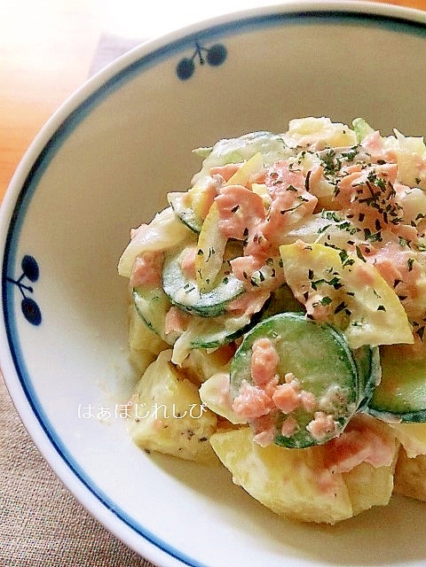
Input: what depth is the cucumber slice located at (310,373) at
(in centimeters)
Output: Around 22.4 cm.
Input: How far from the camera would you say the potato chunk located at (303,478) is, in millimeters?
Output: It's about 228 mm away.
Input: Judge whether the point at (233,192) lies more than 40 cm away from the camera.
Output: no
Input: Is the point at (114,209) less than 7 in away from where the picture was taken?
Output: no
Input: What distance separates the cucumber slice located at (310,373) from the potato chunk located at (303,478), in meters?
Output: Somewhere around 0.025 m.
